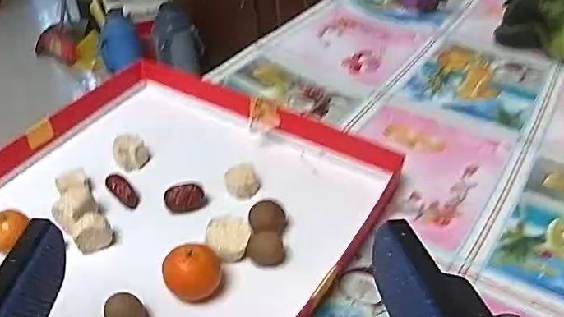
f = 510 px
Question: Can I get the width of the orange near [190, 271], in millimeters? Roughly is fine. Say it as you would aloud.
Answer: Thirty-two millimetres.

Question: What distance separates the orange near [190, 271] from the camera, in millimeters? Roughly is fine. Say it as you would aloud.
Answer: Two hundred sixty-two millimetres.

